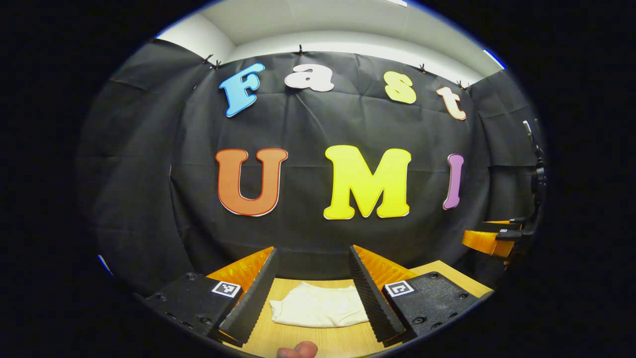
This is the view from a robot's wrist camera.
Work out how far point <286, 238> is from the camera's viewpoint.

About 54.1 centimetres.

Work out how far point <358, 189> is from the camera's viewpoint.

About 54.0 centimetres.

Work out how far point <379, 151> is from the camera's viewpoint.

About 54.6 centimetres.

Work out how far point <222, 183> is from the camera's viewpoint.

About 53.9 centimetres.

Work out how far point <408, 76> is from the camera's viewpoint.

About 56.3 centimetres.

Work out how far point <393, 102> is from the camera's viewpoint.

About 57.1 centimetres.

